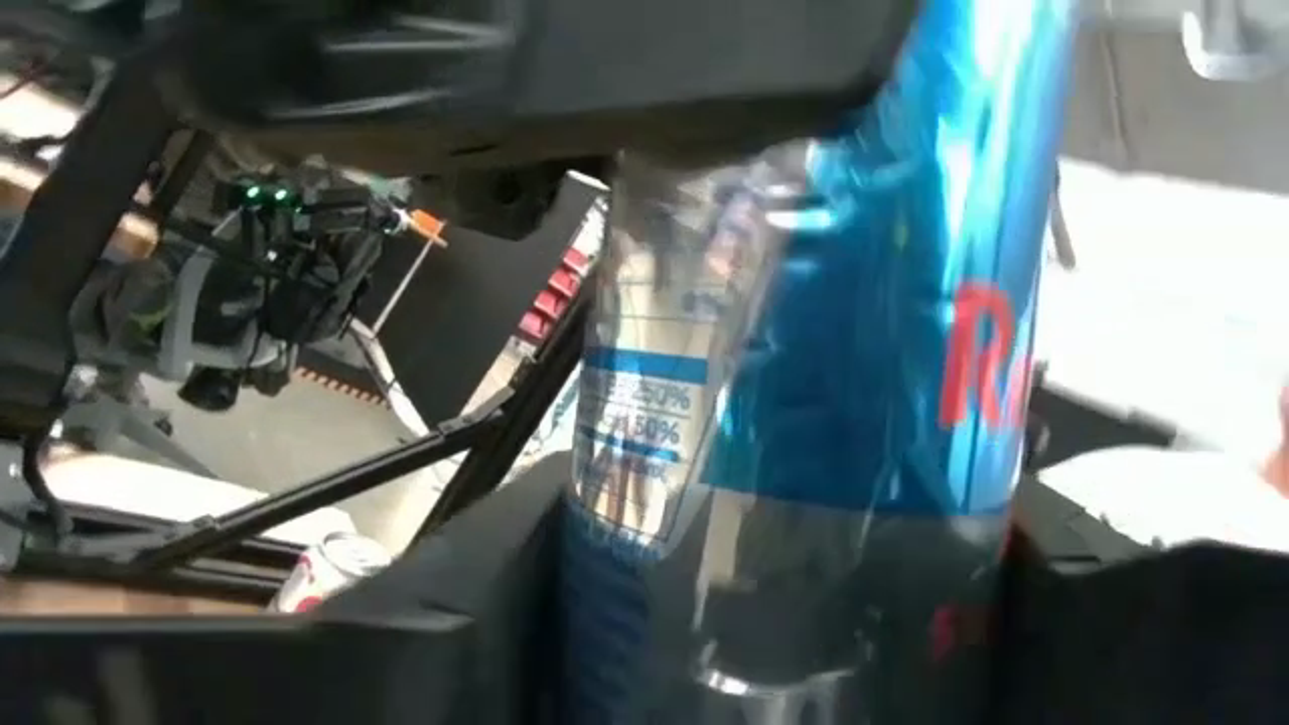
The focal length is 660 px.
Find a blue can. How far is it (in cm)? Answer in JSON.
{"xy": [812, 335], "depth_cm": 6.8}
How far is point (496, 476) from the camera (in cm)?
65.5
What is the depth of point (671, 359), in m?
0.074
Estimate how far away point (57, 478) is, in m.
0.515
